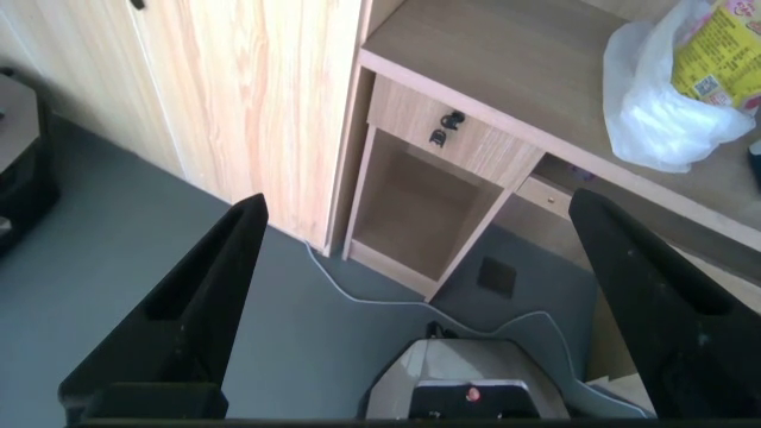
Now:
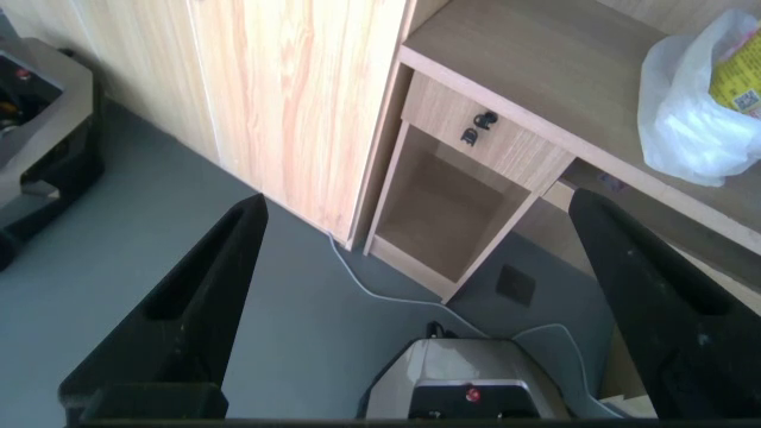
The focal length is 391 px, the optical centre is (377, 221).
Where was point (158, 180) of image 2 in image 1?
[121, 200]
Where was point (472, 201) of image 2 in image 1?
[448, 196]
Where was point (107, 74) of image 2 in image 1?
[53, 91]
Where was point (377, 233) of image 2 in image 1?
[354, 237]
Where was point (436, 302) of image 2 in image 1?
[420, 301]
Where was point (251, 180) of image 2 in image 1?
[220, 193]
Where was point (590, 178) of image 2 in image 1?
[560, 171]
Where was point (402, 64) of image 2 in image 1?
[363, 68]
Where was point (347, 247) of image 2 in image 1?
[325, 254]
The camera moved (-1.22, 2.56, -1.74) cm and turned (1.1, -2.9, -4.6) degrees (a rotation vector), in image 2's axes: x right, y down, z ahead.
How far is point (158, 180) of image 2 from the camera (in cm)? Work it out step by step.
In image 1: (121, 200)
Lens distortion: small
Without the rotation = (121, 200) rotated by (-1.1, 2.9, 4.6) degrees = (151, 189)
Shift in y = 189 - 180 = 9 px, too small to triangulate
Estimated depth ≈ 107.6 cm
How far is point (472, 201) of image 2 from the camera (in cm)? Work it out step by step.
In image 1: (448, 196)
Lens distortion: small
Without the rotation = (448, 196) rotated by (-1.1, 2.9, 4.6) degrees = (470, 210)
Shift in y = 210 - 201 = 9 px, too small to triangulate
Estimated depth ≈ 110.5 cm
